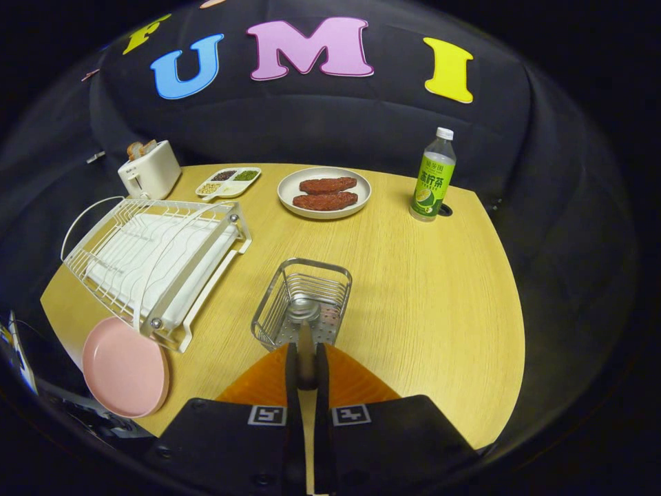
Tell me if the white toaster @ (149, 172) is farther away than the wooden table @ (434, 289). yes
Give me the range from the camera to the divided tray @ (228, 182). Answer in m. The depth is 0.508 meters.
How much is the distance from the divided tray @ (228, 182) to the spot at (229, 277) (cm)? Looks like 32.5 centimeters.
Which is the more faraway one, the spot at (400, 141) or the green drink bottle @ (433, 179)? The spot at (400, 141) is farther.
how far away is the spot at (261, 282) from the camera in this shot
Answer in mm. 316 millimeters, roughly.
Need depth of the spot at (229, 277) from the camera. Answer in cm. The spot at (229, 277) sits about 32.0 centimeters away.
